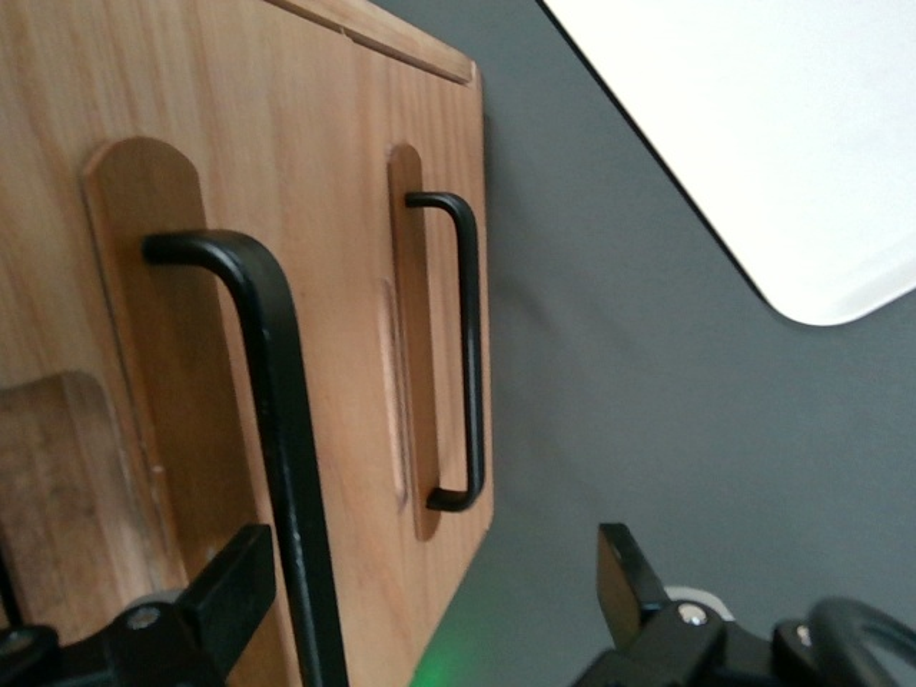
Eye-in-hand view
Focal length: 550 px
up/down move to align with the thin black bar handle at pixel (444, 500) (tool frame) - down: 51 mm
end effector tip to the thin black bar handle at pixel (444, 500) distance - 151 mm
